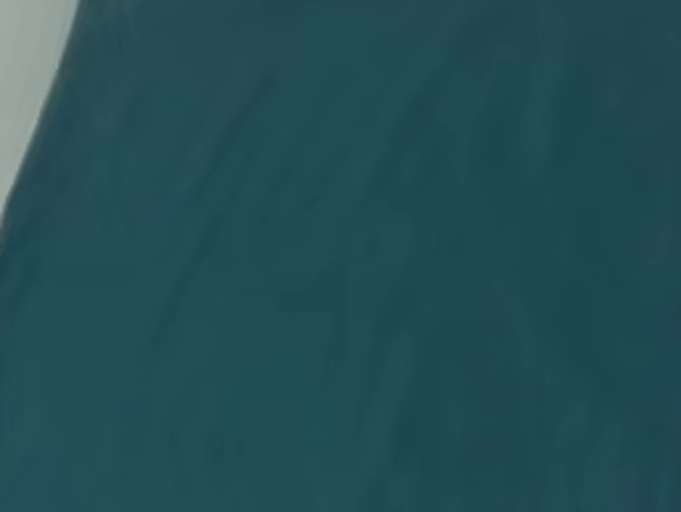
Operator: Tell me the distance from the viewpoint to the point at (11,151).
Options: 757 mm | 1072 mm
Robot: 757 mm
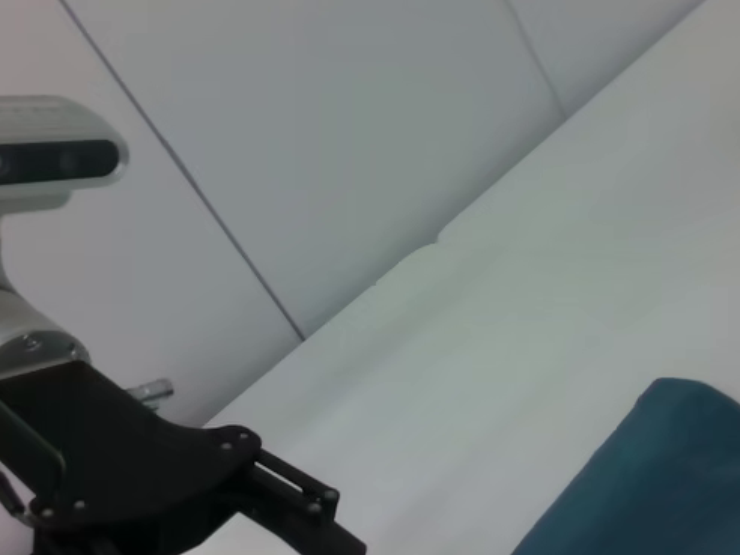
Operator: Tell me the distance from the viewpoint to the point at (289,239).
Options: 880 mm | 1383 mm
Robot: 880 mm
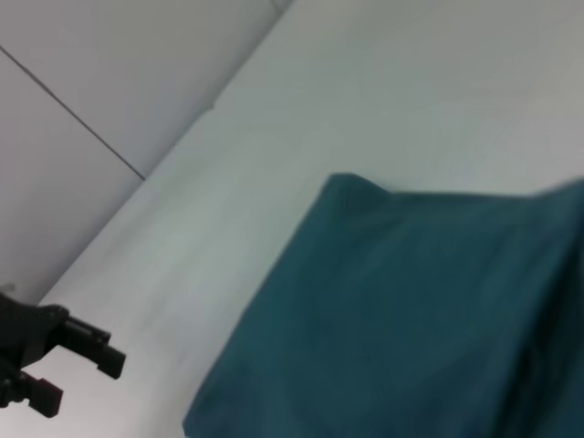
Operator: Tell me the distance from the viewpoint to the point at (211,419).
Options: 438 mm | 892 mm
Robot: 438 mm
